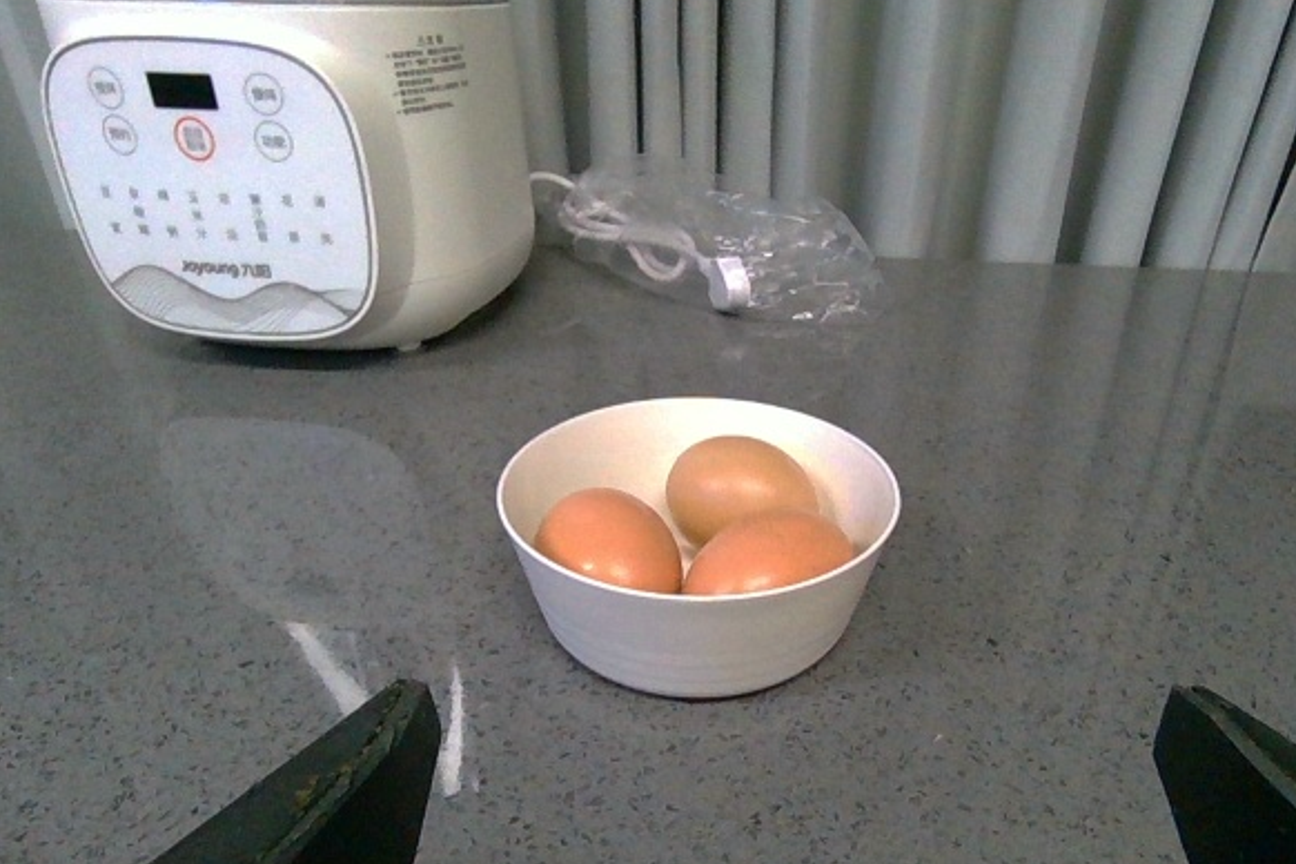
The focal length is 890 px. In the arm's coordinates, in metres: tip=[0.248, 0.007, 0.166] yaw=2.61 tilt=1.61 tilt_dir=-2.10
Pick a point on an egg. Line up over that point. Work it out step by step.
Egg: pixel (602, 533)
Where the gripper would land: below the image
Offset right in the image ≈ -0.041 m
Offset up in the image ≈ 0.142 m
Image right, in the arm's axes = (cos(yaw), sin(yaw)) = (cos(2.61), sin(2.61)) = (-0.862, 0.507)
Image up, in the arm's axes = (-sin(yaw), cos(yaw)) = (-0.507, -0.862)
Move = offset right * image right + offset up * image up = -0.041 * (-0.862, 0.507) + 0.142 * (-0.507, -0.862) = (-0.037, -0.143) m
Target = tip + move = (0.248, 0.007) + (-0.037, -0.143) = (0.211, -0.136) m
Length of the move = sqrt((-0.037)^2 + (-0.143)^2) = 0.148 m
Already lined up (within 0.02 m)? 0.148 >= 0.02, so no
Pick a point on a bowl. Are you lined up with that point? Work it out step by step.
Bowl: pixel (666, 644)
Where the gripper would land: below the image
Offset right in the image ≈ -0.021 m
Offset up in the image ≈ 0.111 m
Image right, in the arm's axes = (cos(yaw), sin(yaw)) = (cos(2.61), sin(2.61)) = (-0.862, 0.507)
Image up, in the arm's axes = (-sin(yaw), cos(yaw)) = (-0.507, -0.862)
Move = offset right * image right + offset up * image up = -0.021 * (-0.862, 0.507) + 0.111 * (-0.507, -0.862) = (-0.038, -0.106) m
Target = tip + move = (0.248, 0.007) + (-0.038, -0.106) = (0.210, -0.099) m
Length of the move = sqrt((-0.038)^2 + (-0.106)^2) = 0.113 m
Lined up (within 0.02 m)? 0.113 >= 0.02, so no
